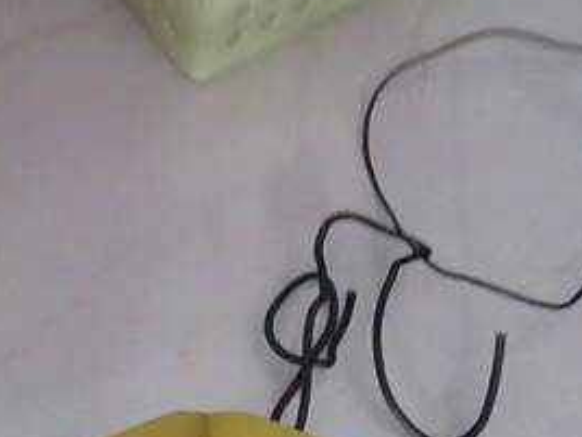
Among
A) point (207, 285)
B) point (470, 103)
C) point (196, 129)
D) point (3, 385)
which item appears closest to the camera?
point (3, 385)

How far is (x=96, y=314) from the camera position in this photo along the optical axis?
0.860ft

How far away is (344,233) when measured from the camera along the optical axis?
29.0 centimetres

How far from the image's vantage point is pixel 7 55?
0.970 ft

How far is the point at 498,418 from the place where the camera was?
27.2 centimetres

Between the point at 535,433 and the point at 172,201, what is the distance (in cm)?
13.3

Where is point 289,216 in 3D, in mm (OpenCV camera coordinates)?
(-1, -1, 289)

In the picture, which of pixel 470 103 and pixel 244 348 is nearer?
pixel 244 348

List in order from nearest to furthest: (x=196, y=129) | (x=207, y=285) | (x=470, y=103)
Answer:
(x=207, y=285) < (x=196, y=129) < (x=470, y=103)

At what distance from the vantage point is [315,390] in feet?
0.87

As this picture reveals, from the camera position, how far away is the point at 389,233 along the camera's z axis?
0.962ft

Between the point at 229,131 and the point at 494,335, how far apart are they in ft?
0.36

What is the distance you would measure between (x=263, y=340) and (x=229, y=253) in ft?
0.10

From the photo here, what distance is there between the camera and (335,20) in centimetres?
33.0

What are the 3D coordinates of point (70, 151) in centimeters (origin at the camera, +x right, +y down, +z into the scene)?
(-7.5, -2.3, 28.4)

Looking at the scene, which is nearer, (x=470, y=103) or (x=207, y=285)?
(x=207, y=285)

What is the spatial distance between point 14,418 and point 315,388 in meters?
0.09

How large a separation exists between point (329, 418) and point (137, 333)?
2.46 inches

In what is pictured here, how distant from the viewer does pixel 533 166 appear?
1.037ft

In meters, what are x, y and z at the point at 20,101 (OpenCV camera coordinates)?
(-0.095, -0.041, 0.289)

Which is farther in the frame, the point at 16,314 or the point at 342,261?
the point at 342,261

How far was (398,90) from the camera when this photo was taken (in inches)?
12.63

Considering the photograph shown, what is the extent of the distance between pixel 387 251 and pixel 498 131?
68mm
